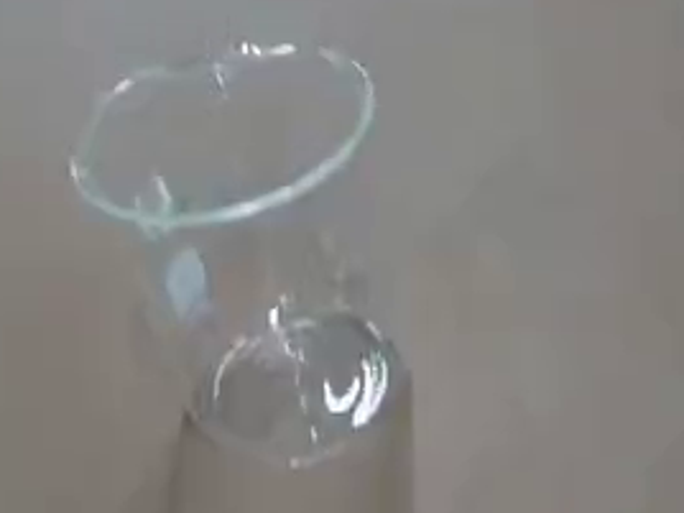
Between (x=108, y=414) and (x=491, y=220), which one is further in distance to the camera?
(x=491, y=220)

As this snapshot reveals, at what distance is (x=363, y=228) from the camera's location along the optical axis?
35.9cm

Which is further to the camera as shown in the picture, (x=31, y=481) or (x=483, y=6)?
(x=483, y=6)

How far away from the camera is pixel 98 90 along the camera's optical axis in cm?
46.8

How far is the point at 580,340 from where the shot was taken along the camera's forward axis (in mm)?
301

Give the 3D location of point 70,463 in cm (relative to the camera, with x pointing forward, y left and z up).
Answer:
(30.2, 8.1, -6.1)

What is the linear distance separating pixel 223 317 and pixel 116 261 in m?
0.06

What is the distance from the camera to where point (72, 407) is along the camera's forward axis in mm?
319

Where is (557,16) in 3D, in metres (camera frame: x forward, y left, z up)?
(0.447, -0.099, 0.111)

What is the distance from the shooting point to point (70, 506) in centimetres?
29.0

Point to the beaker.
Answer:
(238,243)

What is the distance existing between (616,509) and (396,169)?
0.17m

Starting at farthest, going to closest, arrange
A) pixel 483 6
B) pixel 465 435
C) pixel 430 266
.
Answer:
pixel 483 6 > pixel 430 266 > pixel 465 435

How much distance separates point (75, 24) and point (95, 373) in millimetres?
267

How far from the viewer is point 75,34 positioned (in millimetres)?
521

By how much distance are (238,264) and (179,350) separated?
3.7cm

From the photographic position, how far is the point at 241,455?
293 millimetres

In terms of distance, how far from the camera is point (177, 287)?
346 millimetres
